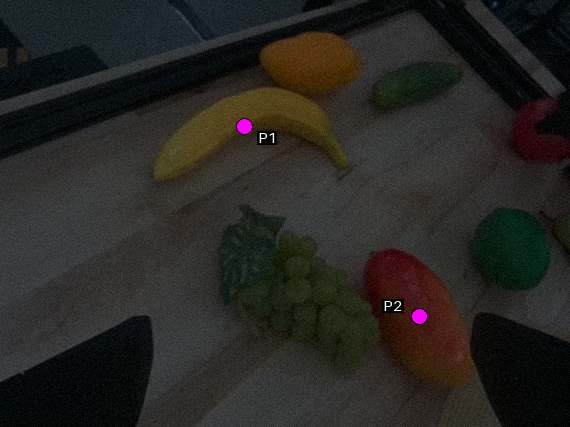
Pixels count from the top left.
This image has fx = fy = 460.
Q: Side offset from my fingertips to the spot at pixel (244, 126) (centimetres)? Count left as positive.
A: +3
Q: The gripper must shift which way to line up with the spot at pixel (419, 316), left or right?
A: right
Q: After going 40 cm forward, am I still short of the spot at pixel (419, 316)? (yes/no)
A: No
